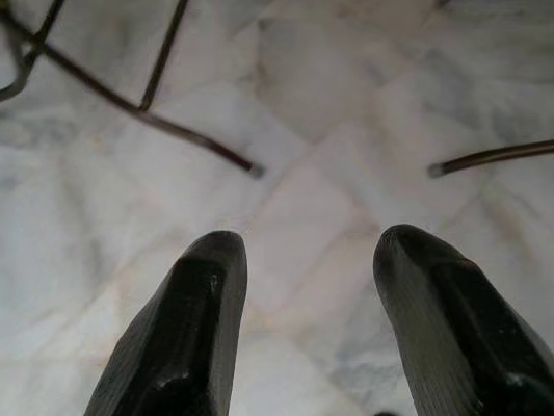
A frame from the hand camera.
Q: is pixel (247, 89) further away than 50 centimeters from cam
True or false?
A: True
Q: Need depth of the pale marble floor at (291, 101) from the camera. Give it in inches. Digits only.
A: 34.5
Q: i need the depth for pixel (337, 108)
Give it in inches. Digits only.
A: 34.0
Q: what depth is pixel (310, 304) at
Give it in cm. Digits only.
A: 73.6
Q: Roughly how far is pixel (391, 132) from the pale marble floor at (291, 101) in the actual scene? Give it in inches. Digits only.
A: 8.4
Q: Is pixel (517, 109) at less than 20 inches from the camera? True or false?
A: False
